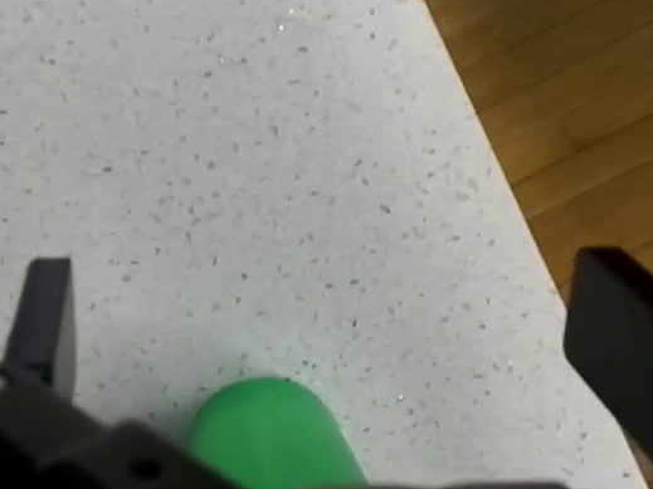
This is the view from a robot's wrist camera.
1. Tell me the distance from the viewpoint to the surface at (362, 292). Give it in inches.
13.3 in
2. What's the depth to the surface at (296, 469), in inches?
11.5 in
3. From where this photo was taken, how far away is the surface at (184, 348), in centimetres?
33.5 cm
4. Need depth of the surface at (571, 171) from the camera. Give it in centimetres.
132.1 cm
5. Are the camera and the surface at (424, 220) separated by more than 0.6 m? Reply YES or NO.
NO
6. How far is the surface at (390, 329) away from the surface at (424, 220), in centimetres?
4.4 cm
